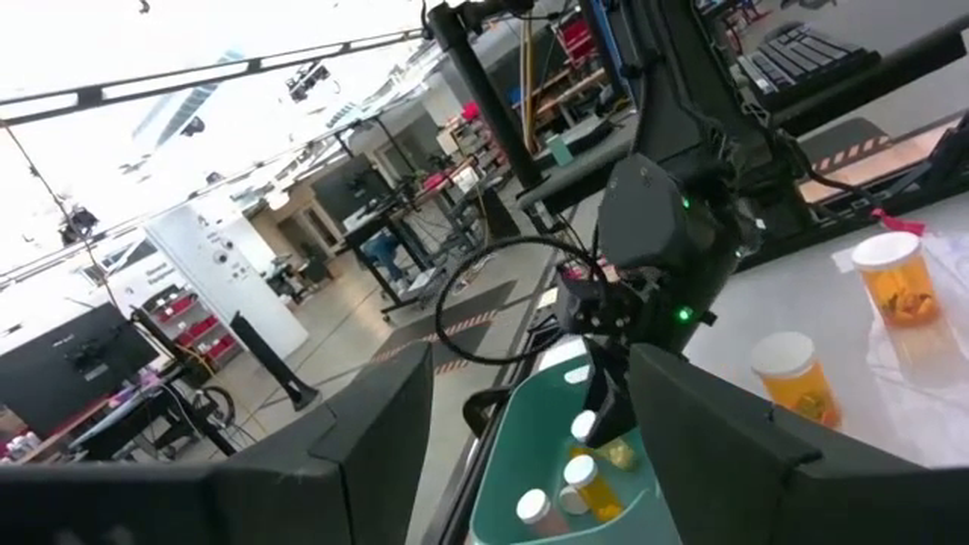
the on-screen vertical direction for getting the white cap @ (886, 250) to the small medicine bottle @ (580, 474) is down
In the image, the sideways direction away from the white cap @ (886, 250) for the gripper is left.
Measured against the small medicine bottle, the white cap @ (886, 250) falls to the right in the image.
